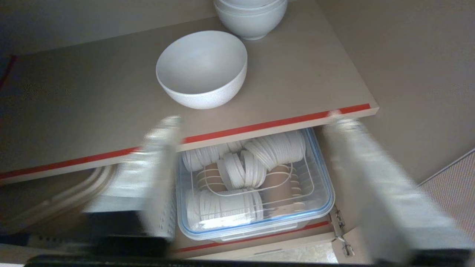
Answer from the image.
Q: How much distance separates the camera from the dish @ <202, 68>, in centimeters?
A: ~34.5cm
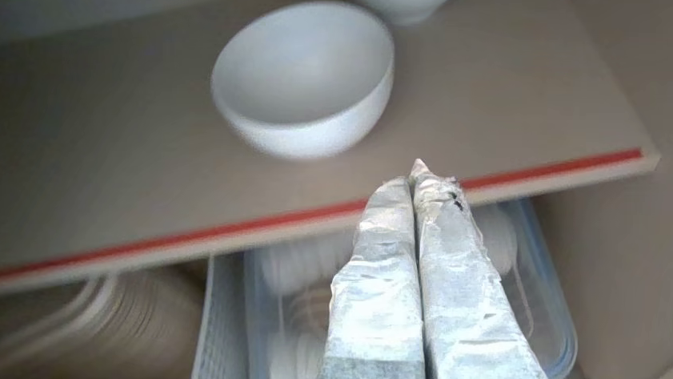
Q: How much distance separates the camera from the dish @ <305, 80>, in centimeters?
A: ~37.1cm
